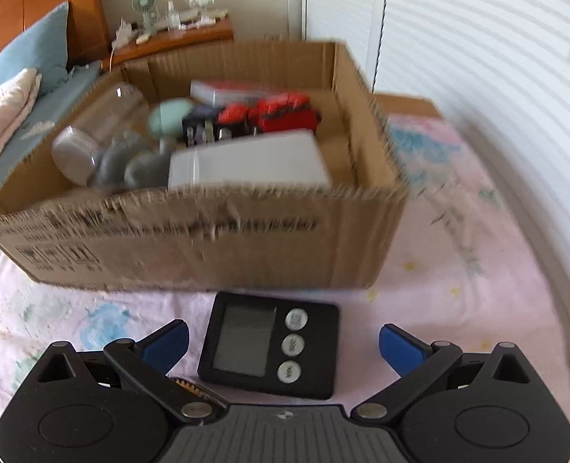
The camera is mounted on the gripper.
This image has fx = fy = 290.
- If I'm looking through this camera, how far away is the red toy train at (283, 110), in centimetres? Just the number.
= 20.3
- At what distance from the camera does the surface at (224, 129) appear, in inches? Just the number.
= 7.8
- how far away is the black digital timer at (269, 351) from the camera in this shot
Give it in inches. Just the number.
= 5.4
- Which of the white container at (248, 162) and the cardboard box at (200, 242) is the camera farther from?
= white container
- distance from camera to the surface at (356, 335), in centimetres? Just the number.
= 14.8
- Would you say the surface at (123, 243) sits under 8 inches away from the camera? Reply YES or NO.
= YES
